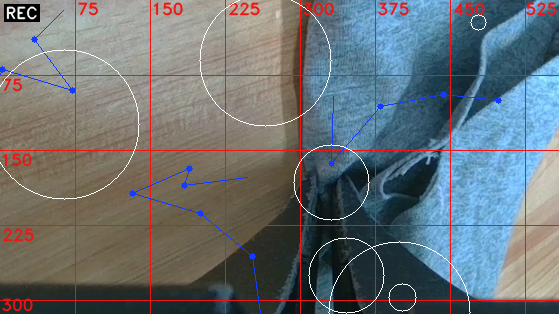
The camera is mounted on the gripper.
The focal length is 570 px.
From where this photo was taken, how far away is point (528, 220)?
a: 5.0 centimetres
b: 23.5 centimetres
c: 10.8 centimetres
b
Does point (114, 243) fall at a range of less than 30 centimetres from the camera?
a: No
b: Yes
b
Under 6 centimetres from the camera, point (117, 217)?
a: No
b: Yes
a
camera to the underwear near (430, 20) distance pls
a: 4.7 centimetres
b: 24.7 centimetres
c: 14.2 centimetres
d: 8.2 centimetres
c
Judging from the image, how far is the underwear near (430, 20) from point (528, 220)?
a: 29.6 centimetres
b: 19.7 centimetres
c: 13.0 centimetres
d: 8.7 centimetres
c
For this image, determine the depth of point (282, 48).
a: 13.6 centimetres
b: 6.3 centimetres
a
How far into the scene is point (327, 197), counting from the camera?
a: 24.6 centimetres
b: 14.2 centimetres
b
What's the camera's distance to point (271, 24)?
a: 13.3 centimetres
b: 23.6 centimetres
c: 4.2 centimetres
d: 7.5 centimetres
a
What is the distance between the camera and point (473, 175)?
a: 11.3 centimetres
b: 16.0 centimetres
b
